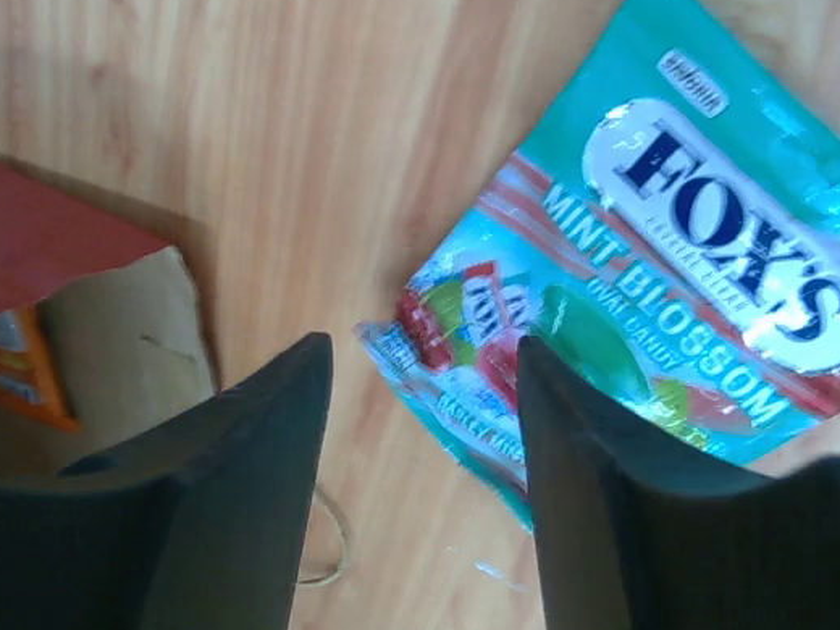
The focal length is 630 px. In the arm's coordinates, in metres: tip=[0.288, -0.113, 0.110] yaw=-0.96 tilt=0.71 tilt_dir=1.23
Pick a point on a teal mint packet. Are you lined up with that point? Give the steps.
Teal mint packet: pixel (682, 228)
Spot straight below the gripper: (533, 263)
Error right in the picture ≈ 0.047 m
Error up in the picture ≈ 0.017 m
Picture right, in the arm's axes = (cos(yaw), sin(yaw)) = (cos(-0.96), sin(-0.96)) = (0.574, -0.819)
Picture up, in the arm's axes = (-sin(yaw), cos(yaw)) = (0.819, 0.574)
Move = error right × picture right + error up × picture up = 0.047 × (0.574, -0.819) + 0.017 × (0.819, 0.574) = (0.041, -0.029) m
Goal = tip + move = (0.288, -0.113) + (0.041, -0.029) = (0.329, -0.142) m
Distance to move = √(0.041² + (-0.029)²) = 0.050 m
Lined up (within 0.02 m)? 0.050 ≥ 0.02, so no
